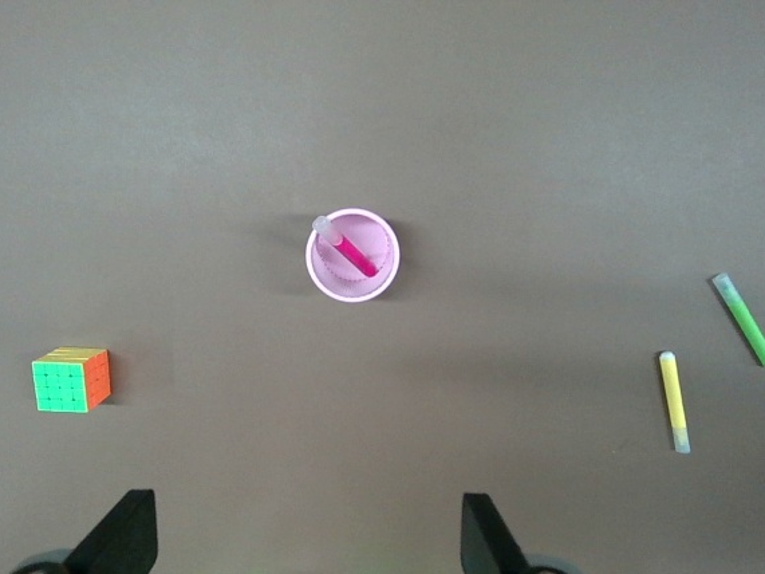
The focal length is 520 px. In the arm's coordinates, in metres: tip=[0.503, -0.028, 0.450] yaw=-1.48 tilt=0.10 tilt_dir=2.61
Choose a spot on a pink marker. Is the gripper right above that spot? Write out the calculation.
Pink marker: at (324, 227)
Going straight down, the gripper lands at: (355, 314)
Error right in the image ≈ -0.023 m
Error up in the image ≈ 0.099 m
Image right, in the arm's axes = (cos(yaw), sin(yaw)) = (cos(-1.48), sin(-1.48)) = (0.091, -0.996)
Image up, in the arm's axes = (-sin(yaw), cos(yaw)) = (0.996, 0.091)
Move = error right × image right + error up × image up = -0.023 × (0.091, -0.996) + 0.099 × (0.996, 0.091) = (0.097, 0.032) m
New position = tip + move = (0.503, -0.028) + (0.097, 0.032) = (0.600, 0.004) m
Distance to move = √(0.097² + 0.032²) = 0.102 m
Lined up (within 0.02 m)? 0.102 ≥ 0.02, so no
